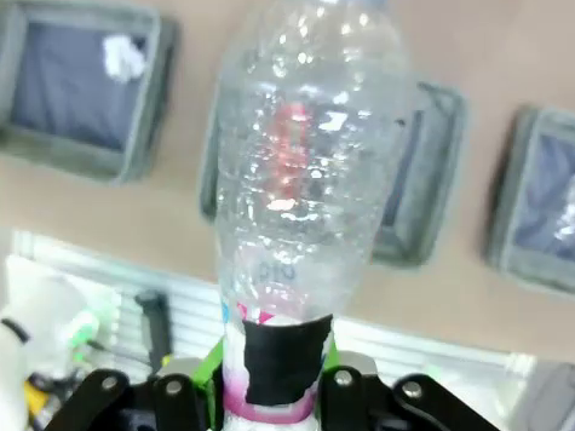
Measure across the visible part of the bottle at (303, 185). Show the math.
Actual span ≈ 3.9 cm
Opposite edges: (218, 185), (391, 187)
Span in pixels = √((391 - 218)² + (187 - 185)²) = 173 px
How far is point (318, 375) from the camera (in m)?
0.11
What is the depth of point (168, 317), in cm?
79.9
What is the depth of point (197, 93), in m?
0.56
